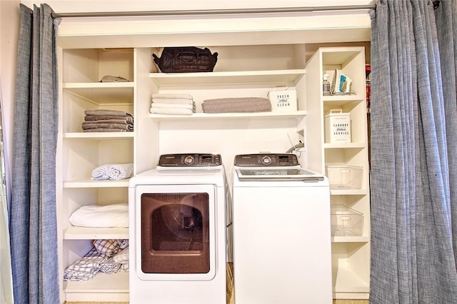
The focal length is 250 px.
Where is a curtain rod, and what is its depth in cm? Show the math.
Position in the image: (208, 13)
Endpoints: (51, 16), (374, 7)
Apparent span = √((374 - 51)² + (16 - 7)²) = 323 px
Physical span ≈ 229.6 cm
Depth = focal length × physical span / apparent span = 250 × 229.6 / 323 = 177.7 cm
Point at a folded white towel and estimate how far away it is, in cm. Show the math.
Position in the image: (101, 216)
Endpoints: (68, 218), (128, 215)
Apparent span = √((128 - 68)² + (218 - 215)²) = 60 px
Physical span ≈ 50.7 cm
Depth = focal length × physical span / apparent span = 250 × 50.7 / 60 = 211.2 cm
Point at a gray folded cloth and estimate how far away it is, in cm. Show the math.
Position in the image: (237, 105)
Endpoints: (201, 105), (270, 104)
Apparent span = √((270 - 201)² + (105 - 104)²) = 69 px
Physical span ≈ 62.2 cm
Depth = focal length × physical span / apparent span = 250 × 62.2 / 69 = 225.4 cm
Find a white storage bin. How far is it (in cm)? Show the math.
Position in the image: (345, 177)
Endpoints: (327, 175), (361, 178)
Apparent span = √((361 - 327)² + (178 - 175)²) = 34 px
Physical span ≈ 29.5 cm
Depth = focal length × physical span / apparent span = 250 × 29.5 / 34 = 216.9 cm
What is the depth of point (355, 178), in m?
2.119
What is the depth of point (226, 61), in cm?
268.3
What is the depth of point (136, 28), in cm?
184.1
